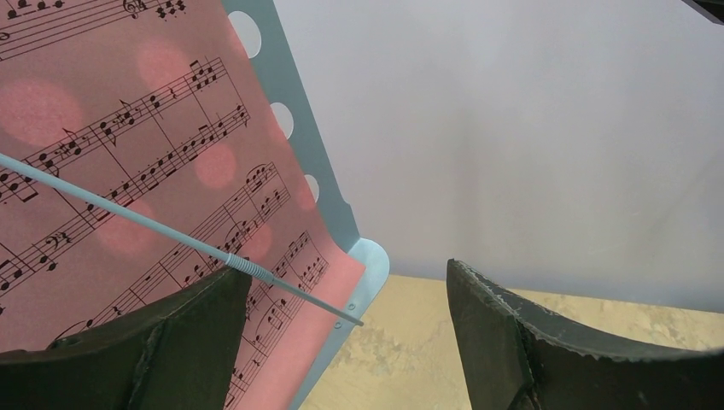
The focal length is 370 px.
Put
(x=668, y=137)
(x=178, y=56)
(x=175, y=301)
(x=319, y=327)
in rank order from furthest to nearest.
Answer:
1. (x=668, y=137)
2. (x=319, y=327)
3. (x=178, y=56)
4. (x=175, y=301)

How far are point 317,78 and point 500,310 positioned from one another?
0.644 m

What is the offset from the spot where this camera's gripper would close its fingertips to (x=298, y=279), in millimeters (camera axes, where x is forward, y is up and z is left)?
(69, -18, 33)

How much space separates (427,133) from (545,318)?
0.578 m

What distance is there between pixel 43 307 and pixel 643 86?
620 millimetres

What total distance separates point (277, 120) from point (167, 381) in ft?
0.461

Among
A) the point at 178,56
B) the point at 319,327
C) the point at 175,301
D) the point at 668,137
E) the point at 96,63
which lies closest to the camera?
the point at 175,301

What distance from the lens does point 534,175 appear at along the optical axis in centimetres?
60.7

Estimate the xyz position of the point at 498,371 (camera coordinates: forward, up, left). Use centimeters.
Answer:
(9.3, -4.1, -3.3)

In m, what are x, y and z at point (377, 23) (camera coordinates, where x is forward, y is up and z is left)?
(0.567, 0.287, -0.015)

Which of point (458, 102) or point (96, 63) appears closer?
point (96, 63)

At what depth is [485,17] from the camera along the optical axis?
1.652ft

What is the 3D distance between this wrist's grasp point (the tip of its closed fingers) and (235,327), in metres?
0.047

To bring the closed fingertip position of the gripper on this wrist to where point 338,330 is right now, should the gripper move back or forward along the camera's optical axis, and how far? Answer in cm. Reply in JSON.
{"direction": "forward", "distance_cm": 5.9}

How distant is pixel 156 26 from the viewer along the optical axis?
0.459 ft

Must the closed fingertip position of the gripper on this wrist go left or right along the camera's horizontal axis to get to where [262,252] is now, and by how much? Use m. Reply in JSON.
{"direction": "left", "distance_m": 0.048}

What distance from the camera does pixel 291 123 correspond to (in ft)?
0.676

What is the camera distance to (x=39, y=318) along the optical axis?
0.382 feet

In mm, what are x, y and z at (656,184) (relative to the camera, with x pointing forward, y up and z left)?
(540, 35, -430)

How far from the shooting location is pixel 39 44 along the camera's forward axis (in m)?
0.112

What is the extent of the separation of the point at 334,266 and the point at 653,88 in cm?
49.9

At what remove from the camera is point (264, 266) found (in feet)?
0.646

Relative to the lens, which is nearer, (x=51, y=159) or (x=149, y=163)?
(x=51, y=159)

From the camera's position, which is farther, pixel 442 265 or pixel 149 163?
pixel 442 265

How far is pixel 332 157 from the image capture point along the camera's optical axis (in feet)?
2.499

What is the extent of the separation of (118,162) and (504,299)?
0.139 meters

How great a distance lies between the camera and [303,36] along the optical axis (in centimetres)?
63.0
